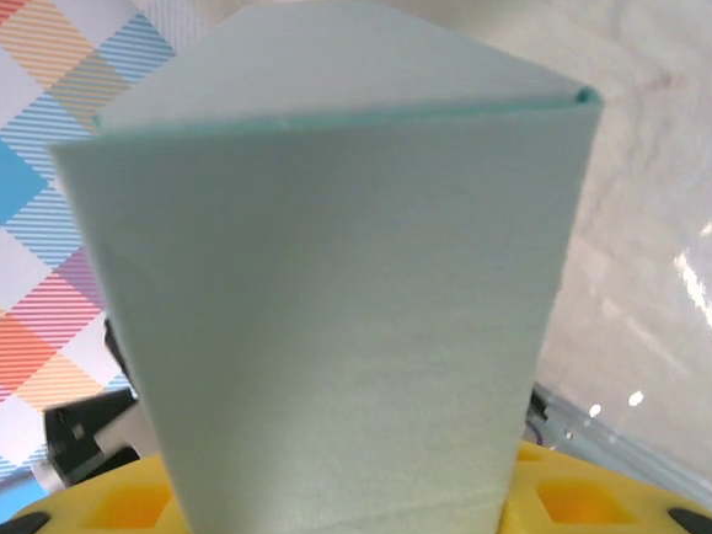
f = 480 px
How far into the scene is the paper box at (341,335), counting from the camera in centimetres? Answer in JSON.
Answer:
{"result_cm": 4.9}
How far into the scene is the spot at (357,117), counting from the camera in centimetres? Answer in JSON.
Answer:
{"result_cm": 4.0}
How far into the scene is the spot at (309,523), counting from the camera in centimetres? Answer in JSON.
Answer:
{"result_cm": 6.1}
How far into the scene is the spot at (111,405), counting from the camera in centimetres? Answer in JSON.
Answer:
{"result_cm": 34.3}
How far into the scene is the spot at (558,417), counting from the camera in centimetres? Answer in JSON.
Answer:
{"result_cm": 47.4}
